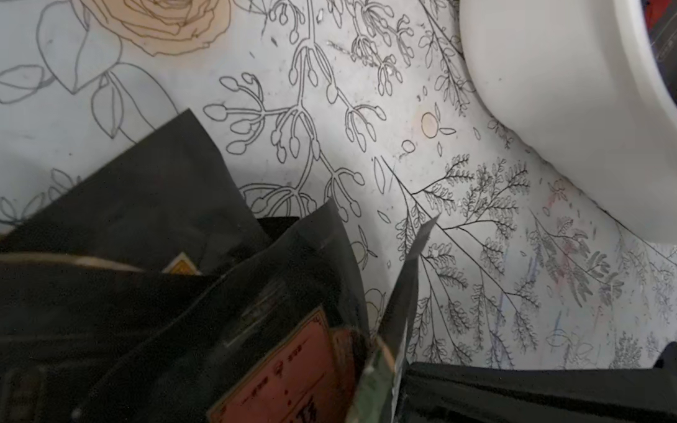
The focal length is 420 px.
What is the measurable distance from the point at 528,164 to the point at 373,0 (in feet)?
0.33

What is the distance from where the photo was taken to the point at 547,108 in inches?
5.83

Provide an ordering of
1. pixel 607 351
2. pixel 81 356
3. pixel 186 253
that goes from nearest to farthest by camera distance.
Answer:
pixel 81 356 < pixel 186 253 < pixel 607 351

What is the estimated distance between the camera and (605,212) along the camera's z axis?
236mm

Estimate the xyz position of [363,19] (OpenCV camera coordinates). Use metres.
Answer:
(0.009, -0.058, 0.138)

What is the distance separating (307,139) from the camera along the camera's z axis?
0.13 meters

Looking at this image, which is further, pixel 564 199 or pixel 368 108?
pixel 564 199

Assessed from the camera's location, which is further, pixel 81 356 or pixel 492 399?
pixel 492 399

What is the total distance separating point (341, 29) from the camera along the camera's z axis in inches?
5.26

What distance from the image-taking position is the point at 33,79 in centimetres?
8.9

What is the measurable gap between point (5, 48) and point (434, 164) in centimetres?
12.5

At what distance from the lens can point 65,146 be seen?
0.09 metres

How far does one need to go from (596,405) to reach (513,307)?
0.239ft

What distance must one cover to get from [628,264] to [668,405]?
0.17 metres

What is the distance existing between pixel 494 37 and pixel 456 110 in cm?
2.8

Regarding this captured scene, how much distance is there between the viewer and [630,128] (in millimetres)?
135

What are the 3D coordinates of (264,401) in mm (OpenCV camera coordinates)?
(-16, 38, 89)

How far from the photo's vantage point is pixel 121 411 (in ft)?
0.23

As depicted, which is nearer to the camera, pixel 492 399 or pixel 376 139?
pixel 492 399

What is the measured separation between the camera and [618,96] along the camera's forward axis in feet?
0.41

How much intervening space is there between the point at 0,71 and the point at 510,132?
174 mm

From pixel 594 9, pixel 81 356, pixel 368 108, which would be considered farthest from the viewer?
pixel 368 108

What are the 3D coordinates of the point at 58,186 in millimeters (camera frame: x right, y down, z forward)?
(-59, -5, 91)
